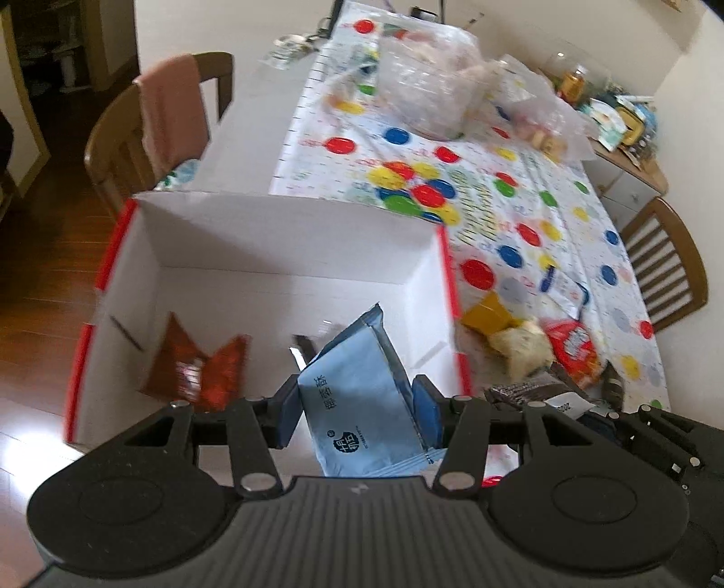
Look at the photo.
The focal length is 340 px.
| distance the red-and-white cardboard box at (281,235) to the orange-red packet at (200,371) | 14.1 cm |
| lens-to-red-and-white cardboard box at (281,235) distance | 30.1 cm |
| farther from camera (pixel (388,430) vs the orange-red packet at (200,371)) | the orange-red packet at (200,371) |
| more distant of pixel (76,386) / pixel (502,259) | pixel (502,259) |
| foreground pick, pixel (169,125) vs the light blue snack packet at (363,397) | the light blue snack packet at (363,397) |
